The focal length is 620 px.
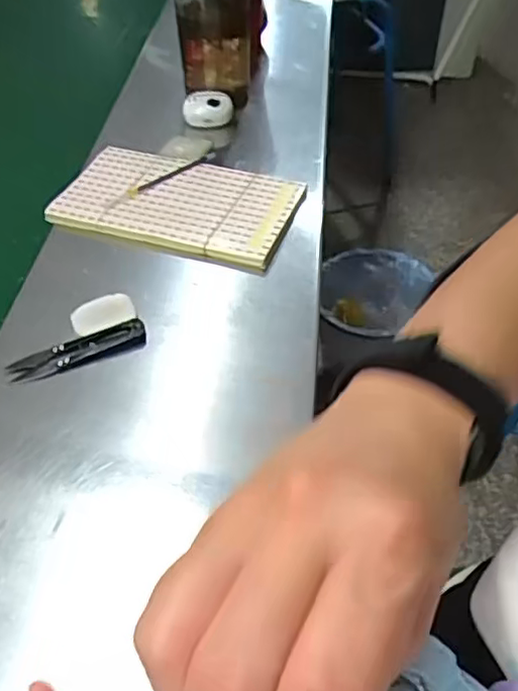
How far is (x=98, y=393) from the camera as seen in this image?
0.425m

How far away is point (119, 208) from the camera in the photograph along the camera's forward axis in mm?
561

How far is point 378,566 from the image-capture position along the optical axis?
13.6cm

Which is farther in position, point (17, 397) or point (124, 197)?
point (124, 197)

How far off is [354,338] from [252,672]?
3.470 feet

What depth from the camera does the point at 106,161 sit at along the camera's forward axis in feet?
2.004

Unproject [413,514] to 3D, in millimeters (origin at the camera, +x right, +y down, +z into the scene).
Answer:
(36, 40, 146)

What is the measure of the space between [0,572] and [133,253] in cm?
29.1

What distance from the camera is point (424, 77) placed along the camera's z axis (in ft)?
7.867

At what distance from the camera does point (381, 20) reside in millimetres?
1676

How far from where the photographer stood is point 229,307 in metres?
0.488

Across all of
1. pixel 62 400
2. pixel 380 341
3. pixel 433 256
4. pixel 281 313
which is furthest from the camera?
pixel 433 256

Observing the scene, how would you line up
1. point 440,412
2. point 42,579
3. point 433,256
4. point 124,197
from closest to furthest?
point 440,412
point 42,579
point 124,197
point 433,256

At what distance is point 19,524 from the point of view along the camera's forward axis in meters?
0.357

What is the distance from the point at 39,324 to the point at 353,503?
1.262ft

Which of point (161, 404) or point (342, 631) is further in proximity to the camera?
point (161, 404)

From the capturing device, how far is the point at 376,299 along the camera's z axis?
129.8 centimetres

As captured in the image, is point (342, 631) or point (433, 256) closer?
point (342, 631)

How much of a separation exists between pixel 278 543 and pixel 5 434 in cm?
31.0

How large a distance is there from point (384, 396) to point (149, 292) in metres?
0.312

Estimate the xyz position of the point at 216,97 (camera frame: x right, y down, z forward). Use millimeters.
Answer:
(-45, -258, 669)

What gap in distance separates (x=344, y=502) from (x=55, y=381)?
329mm

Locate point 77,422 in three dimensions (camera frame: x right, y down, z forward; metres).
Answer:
(-0.120, 0.051, 0.407)
